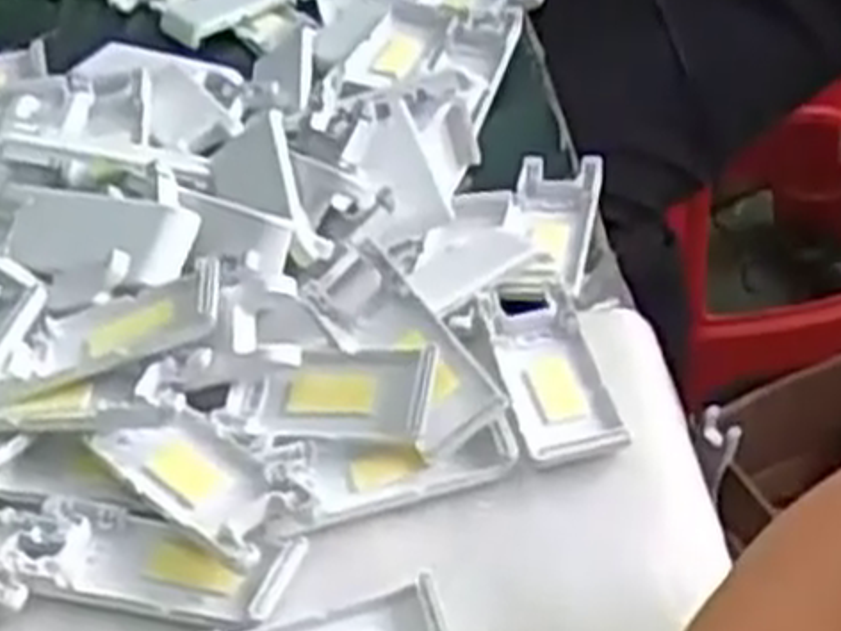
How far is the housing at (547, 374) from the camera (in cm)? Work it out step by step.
Endpoints: (495, 296), (555, 465)
Physical span ≈ 7.3 cm
Span in pixels = sqrt((555 - 495)^2 + (465 - 296)^2) = 179 px
Focal length ≈ 1400 px
Depth = focal length * physical span / span in pixels = 1400 * 7.3 / 179 = 57.1 cm
